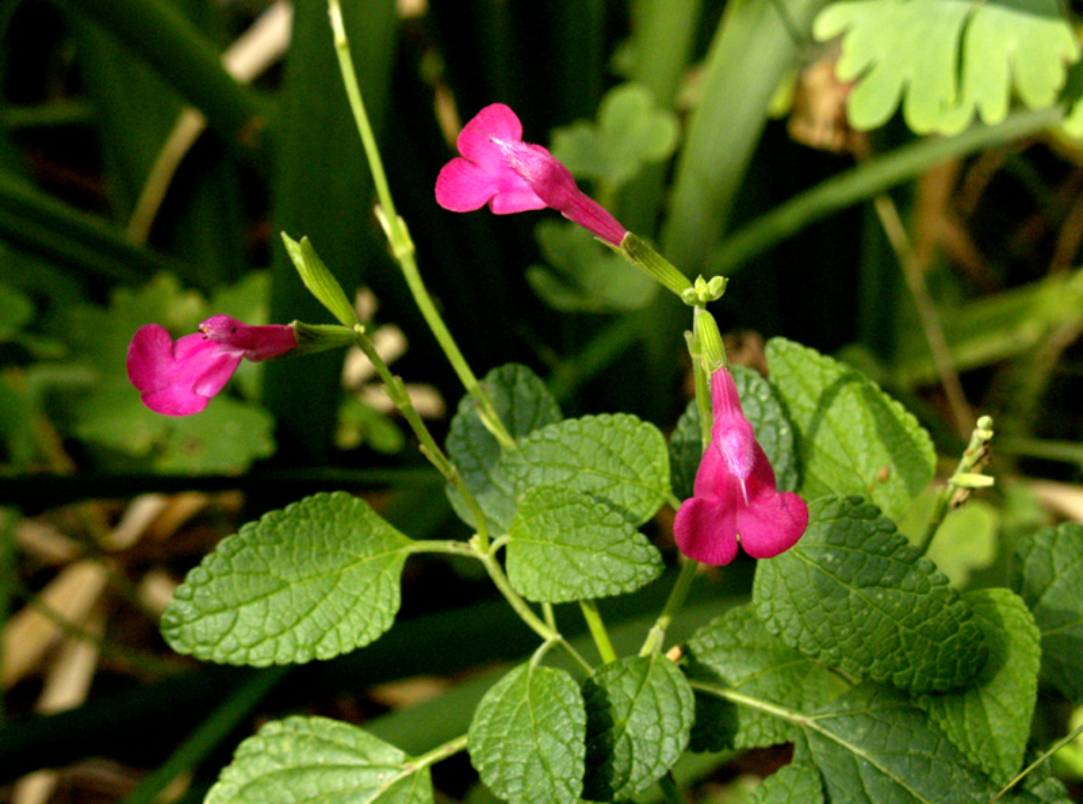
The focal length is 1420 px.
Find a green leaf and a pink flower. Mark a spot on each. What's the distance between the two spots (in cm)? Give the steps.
Green leaf: pixel (291, 586), depth ≈ 16.6 cm
Pink flower: pixel (735, 492), depth ≈ 14.9 cm
Gap across the image ≈ 5.1 cm
Depth gap = 16.6 − 14.9 = 1.7 cm
Total distance = √(gap across the image² + depth gap²) = √(5.1² + 1.7²) = 5.4 cm
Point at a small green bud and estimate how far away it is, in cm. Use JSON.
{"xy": [320, 279], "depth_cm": 16.3}
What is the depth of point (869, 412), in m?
0.176
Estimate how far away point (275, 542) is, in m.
0.166
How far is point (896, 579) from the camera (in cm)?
15.7
